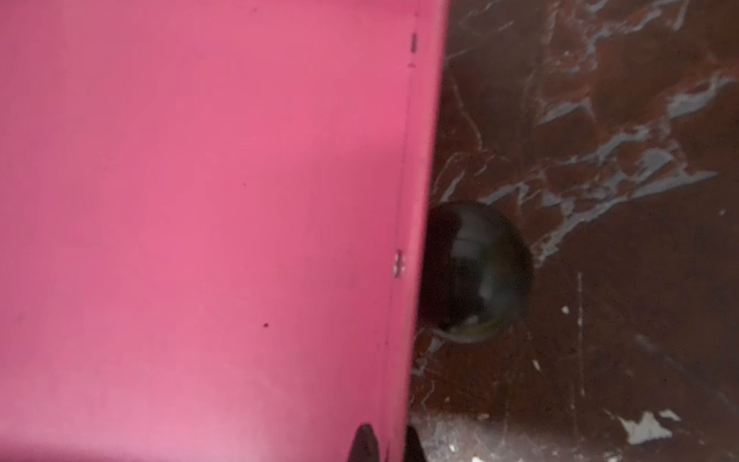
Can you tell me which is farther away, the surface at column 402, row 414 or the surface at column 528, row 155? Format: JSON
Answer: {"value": "surface at column 528, row 155"}
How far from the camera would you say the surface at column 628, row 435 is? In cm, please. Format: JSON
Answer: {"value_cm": 11.3}
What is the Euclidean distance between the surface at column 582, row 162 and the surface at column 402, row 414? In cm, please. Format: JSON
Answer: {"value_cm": 9.3}
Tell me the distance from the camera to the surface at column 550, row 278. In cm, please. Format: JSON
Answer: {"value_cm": 12.1}
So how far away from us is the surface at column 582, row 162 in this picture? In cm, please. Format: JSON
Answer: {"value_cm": 11.9}
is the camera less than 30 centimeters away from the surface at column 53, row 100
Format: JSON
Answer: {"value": true}
